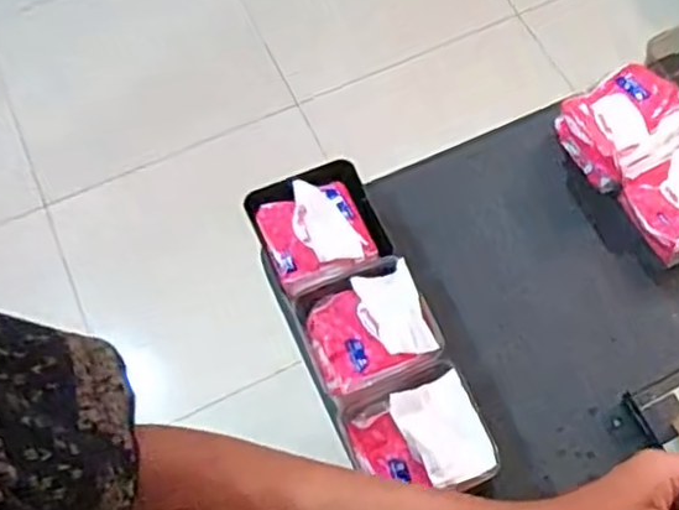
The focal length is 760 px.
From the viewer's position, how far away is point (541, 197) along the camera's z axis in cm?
83.2

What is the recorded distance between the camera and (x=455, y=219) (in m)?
0.839

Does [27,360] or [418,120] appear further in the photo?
[418,120]

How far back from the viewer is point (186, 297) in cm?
190.5

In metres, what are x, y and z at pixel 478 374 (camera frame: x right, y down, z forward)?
(0.141, 0.121, 0.759)

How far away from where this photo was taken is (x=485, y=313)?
795 millimetres

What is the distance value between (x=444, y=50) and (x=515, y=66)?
0.184 metres

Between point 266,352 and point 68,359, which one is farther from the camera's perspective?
point 266,352

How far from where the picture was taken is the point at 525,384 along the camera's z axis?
2.436 feet

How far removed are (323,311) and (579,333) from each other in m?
0.260

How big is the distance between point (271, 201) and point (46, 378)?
0.435 metres

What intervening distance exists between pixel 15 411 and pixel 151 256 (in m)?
1.579

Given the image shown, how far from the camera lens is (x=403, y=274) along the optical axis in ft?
2.404

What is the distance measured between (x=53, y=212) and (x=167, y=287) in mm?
294

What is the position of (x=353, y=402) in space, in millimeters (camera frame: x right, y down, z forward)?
(14, 134, 696)

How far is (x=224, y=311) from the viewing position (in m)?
1.888

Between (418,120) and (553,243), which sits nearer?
(553,243)

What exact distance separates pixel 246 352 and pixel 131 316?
0.281 m

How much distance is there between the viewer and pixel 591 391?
2.327 feet

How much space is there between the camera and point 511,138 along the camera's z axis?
0.856 m

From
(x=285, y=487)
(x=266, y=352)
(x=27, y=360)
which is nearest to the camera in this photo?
(x=27, y=360)

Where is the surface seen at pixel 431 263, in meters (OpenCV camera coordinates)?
(0.101, 0.009, 0.824)

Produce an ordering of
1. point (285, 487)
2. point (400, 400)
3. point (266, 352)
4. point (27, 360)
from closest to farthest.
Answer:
point (27, 360), point (285, 487), point (400, 400), point (266, 352)
